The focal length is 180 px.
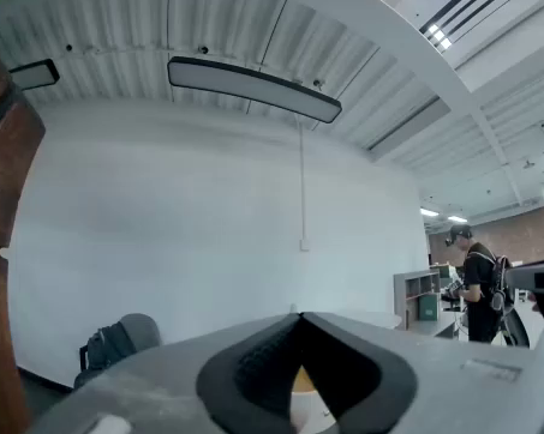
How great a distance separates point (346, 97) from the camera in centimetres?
130.2

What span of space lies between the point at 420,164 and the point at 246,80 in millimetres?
2475

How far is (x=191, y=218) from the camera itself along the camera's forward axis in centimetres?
122.2

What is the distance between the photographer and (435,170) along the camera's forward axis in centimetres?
205.5

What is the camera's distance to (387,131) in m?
1.59

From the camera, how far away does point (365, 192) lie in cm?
174.0

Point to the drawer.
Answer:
[308,392]

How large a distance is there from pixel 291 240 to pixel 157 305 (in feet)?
3.40

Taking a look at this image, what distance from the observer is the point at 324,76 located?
44.98 inches

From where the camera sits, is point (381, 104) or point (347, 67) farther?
point (381, 104)

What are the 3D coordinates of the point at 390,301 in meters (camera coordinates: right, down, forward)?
(1.178, 0.862, 1.492)

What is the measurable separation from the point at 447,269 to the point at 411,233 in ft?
6.75

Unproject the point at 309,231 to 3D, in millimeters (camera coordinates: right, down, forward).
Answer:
(301, 123, 1440)

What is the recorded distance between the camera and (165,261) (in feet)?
3.62

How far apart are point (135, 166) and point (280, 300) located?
1.47 meters

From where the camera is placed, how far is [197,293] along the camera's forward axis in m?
1.11

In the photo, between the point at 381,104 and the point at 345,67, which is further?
the point at 381,104

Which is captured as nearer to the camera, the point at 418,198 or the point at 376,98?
the point at 376,98
